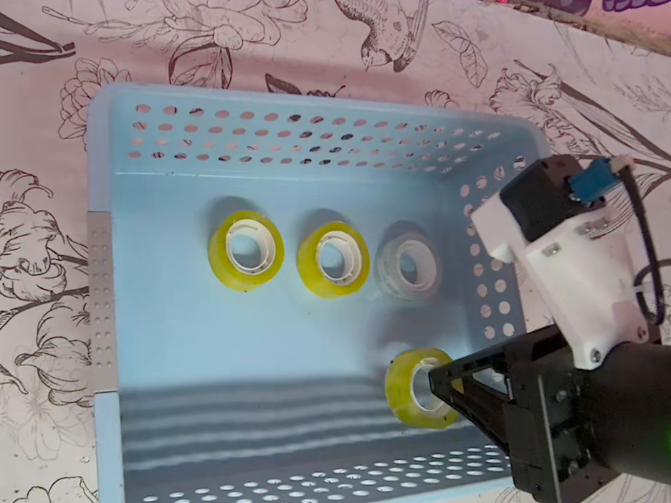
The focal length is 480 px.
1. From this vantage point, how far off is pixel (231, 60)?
Approximately 36.3 cm.
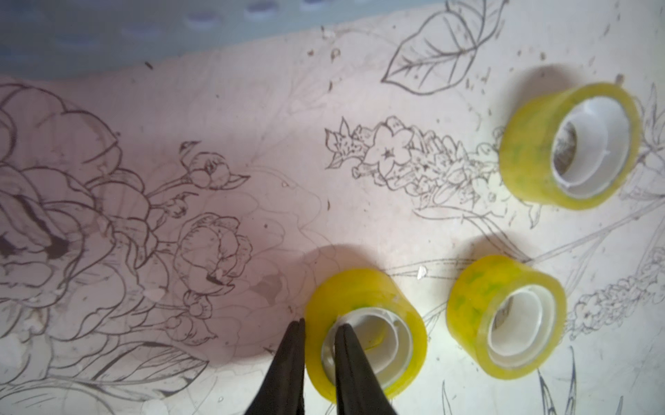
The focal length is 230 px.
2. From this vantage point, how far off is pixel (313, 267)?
Approximately 9.9 cm.
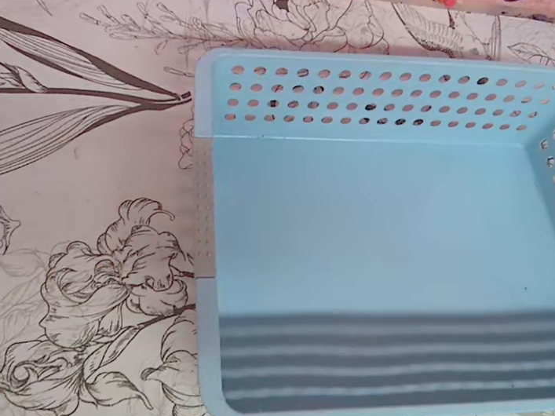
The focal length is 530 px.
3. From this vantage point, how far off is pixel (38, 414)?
Approximately 30.4 cm.
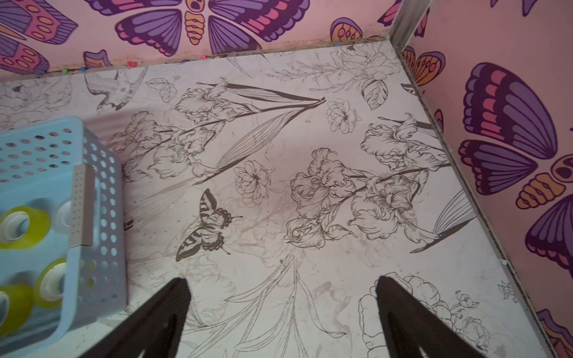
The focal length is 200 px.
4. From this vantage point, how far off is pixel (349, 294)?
Approximately 23.7 cm.
